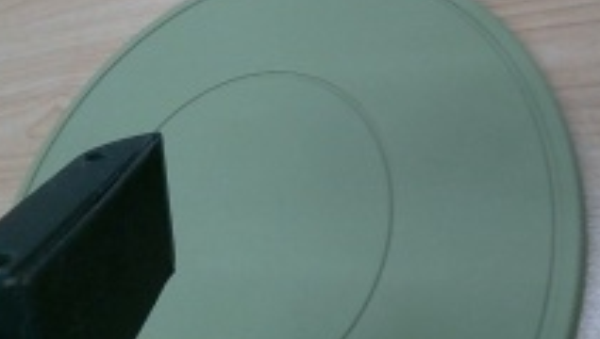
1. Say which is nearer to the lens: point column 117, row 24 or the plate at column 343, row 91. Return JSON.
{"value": "plate at column 343, row 91"}
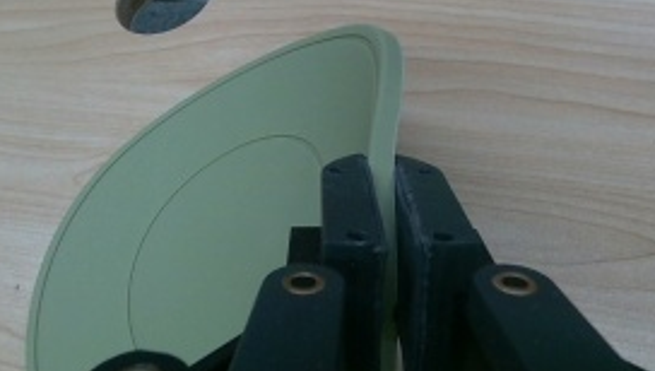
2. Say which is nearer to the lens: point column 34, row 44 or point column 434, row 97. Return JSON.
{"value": "point column 434, row 97"}
